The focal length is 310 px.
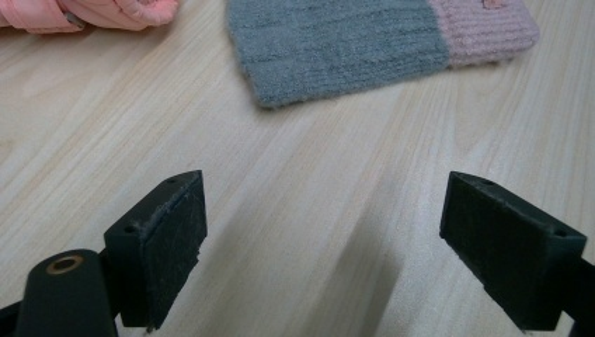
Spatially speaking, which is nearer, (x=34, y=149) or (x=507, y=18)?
(x=34, y=149)

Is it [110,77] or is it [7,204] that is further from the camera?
[110,77]

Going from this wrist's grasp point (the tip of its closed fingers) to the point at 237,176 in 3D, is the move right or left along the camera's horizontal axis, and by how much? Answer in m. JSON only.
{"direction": "left", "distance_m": 0.034}

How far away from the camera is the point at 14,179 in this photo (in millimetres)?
117

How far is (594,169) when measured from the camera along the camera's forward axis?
0.475 ft

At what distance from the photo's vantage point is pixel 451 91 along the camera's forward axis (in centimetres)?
15.5

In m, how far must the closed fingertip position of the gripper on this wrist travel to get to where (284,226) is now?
0.022

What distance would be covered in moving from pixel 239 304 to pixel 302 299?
0.022 meters

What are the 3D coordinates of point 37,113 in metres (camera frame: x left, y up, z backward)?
(0.111, 0.024, -0.128)

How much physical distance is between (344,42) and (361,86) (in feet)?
0.073

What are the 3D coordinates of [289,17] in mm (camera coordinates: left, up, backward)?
(4, 75, -151)

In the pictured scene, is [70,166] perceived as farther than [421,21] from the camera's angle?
No

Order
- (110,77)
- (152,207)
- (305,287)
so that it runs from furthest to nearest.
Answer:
(110,77) > (305,287) > (152,207)

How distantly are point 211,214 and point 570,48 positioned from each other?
0.220m

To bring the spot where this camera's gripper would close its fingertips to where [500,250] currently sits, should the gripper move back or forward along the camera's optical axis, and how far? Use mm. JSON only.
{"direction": "back", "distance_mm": 41}

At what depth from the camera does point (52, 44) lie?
14.3 centimetres

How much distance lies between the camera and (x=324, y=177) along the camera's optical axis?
0.129m

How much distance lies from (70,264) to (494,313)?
0.136 metres

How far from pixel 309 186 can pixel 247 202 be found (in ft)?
0.086

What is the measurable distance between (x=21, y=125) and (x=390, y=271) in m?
0.161

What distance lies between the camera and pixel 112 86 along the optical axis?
0.137 metres

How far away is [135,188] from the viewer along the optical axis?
120 millimetres

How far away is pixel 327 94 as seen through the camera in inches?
5.62

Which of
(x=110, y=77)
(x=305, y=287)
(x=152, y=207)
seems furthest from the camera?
(x=110, y=77)

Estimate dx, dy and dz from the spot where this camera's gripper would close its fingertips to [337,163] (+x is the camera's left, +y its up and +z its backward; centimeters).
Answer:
(-0.8, 1.0, -1.9)

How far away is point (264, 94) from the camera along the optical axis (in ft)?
0.433

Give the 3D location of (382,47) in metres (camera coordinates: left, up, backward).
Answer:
(-0.040, 0.058, -0.145)
